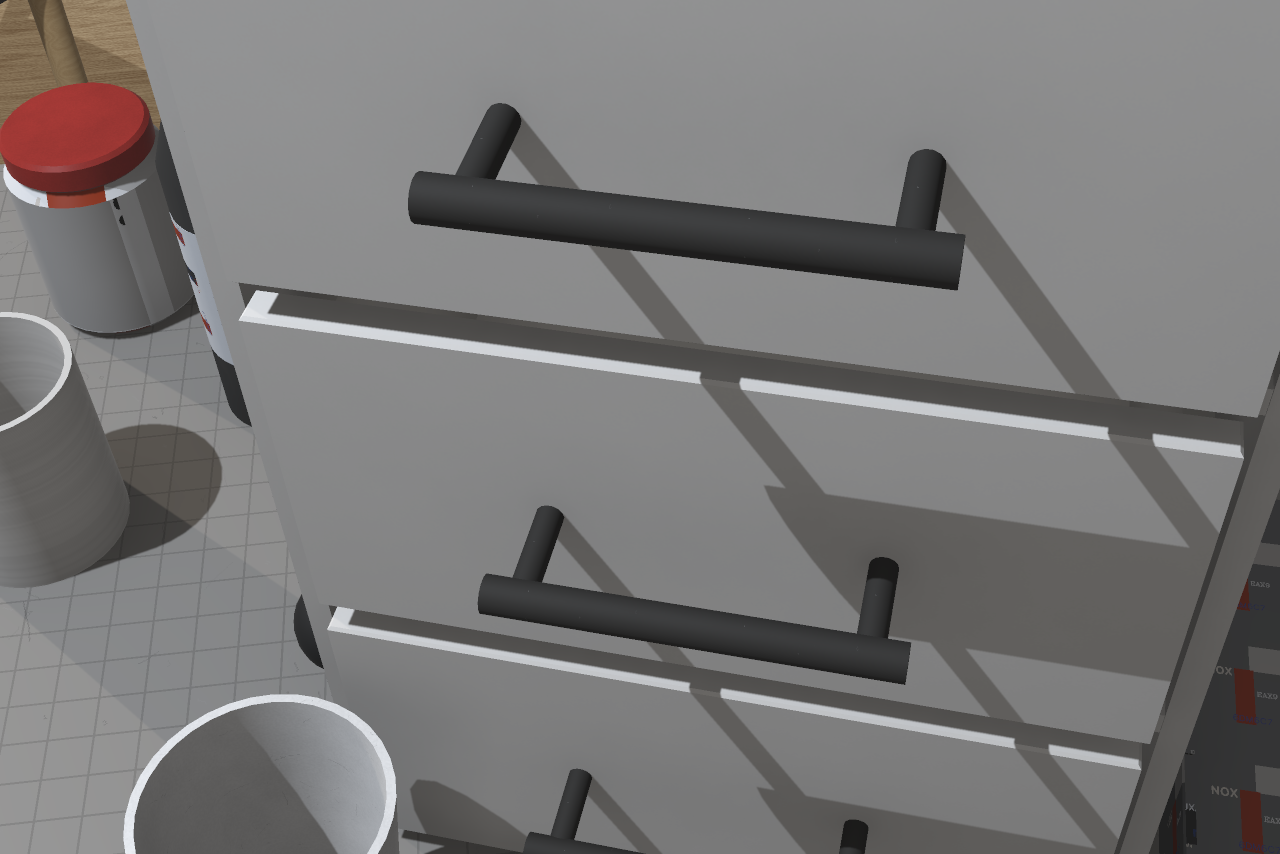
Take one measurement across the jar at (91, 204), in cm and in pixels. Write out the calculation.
Real size: about 11.9 cm
Endpoints: (66, 85), (119, 332)
Size in pixels = sqrt((119 - 66)^2 + (332 - 85)^2) = 253 px
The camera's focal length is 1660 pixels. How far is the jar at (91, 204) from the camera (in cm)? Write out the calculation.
Distance from the camera = focal length * real size / size in pixels = 1660 * 11.9 / 253 = 78.1 cm
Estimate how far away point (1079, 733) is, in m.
0.489
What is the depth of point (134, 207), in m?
0.771
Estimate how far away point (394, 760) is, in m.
0.576
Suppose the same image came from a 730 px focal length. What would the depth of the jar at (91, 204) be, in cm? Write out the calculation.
Distance from the camera = focal length * real size / size in pixels = 730 * 11.9 / 253 = 34.3 cm
